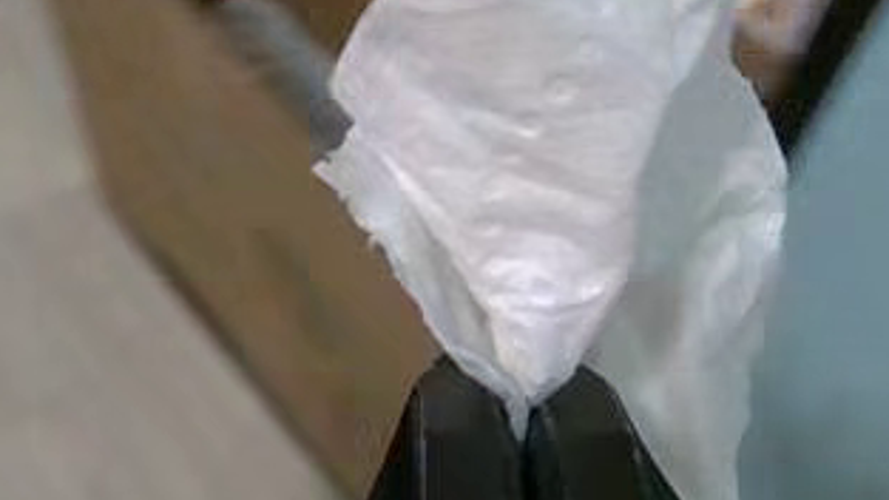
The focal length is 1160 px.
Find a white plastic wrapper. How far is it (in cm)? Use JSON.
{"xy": [560, 166], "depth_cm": 10.0}
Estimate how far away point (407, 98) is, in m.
0.106
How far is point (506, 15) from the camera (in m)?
0.102
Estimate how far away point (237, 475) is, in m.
0.851
